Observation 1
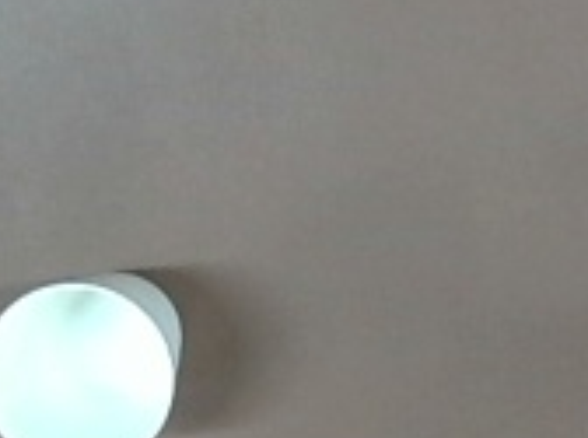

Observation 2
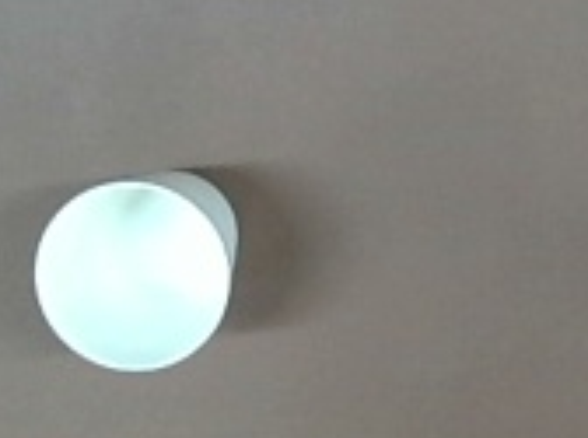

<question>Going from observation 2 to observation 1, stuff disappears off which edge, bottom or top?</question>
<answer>bottom</answer>
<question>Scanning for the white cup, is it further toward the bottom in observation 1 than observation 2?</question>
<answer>yes</answer>
